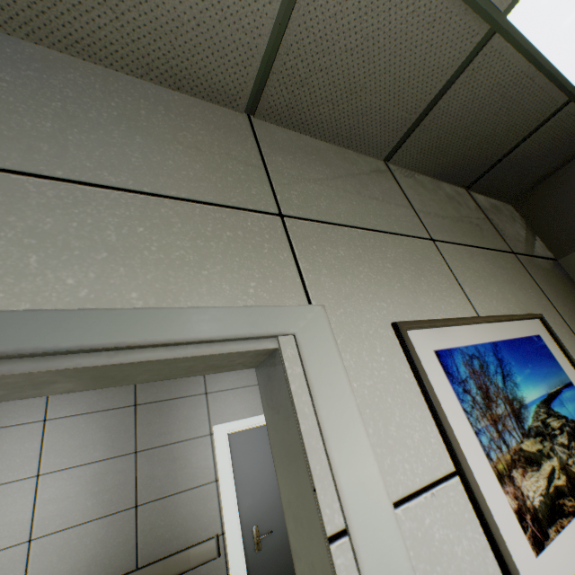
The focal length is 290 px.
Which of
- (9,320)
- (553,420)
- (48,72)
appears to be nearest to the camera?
(9,320)

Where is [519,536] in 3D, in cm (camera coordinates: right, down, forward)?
(69, 74, 86)

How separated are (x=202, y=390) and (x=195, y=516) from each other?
1294mm

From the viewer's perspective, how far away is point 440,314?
131 cm

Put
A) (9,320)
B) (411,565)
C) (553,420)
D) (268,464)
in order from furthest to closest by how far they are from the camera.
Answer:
(268,464) → (553,420) → (411,565) → (9,320)

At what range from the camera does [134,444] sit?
314cm

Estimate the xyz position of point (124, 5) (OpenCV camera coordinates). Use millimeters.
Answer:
(-581, -1004, 1024)

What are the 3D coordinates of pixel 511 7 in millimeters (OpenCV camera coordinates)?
(1053, -1315, 1351)

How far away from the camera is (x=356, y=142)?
177 centimetres

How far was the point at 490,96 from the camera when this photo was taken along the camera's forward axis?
1729 millimetres

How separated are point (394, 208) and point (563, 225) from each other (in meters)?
2.02

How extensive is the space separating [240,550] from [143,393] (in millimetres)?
1991

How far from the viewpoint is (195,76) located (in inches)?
49.8

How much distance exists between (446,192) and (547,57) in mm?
854

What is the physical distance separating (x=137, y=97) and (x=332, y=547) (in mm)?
1597

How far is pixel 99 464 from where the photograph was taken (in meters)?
2.93

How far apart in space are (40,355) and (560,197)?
366 centimetres

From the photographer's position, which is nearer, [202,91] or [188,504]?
[202,91]

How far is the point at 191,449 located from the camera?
3.35m

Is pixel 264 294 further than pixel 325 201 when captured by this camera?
No

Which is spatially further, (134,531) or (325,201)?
(134,531)

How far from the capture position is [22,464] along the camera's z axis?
2.69 metres

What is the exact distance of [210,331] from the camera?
30.0 inches
